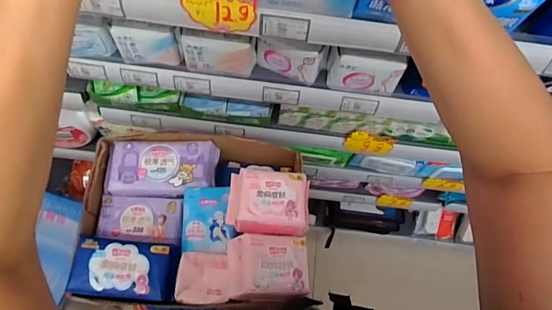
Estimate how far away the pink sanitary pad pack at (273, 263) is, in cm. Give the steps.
Edge pixels: (227, 267), (308, 267)
Actual size ≈ 11.9 cm
Size in the image = 308 − 227 = 81 px
Focal length ≈ 410 px
Depth = focal length × actual size / size in the image = 410 × 11.9 / 81 = 60.2 cm
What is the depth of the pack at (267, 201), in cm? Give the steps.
Edge pixels: (228, 201), (308, 201)
Actual size ≈ 12.5 cm
Size in the image = 308 − 228 = 80 px
Depth = focal length × actual size / size in the image = 410 × 12.5 / 80 = 64.1 cm
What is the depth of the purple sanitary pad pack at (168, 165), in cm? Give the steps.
Edge pixels: (106, 169), (215, 169)
Actual size ≈ 19.8 cm
Size in the image = 215 − 106 = 109 px
Depth = focal length × actual size / size in the image = 410 × 19.8 / 109 = 74.5 cm
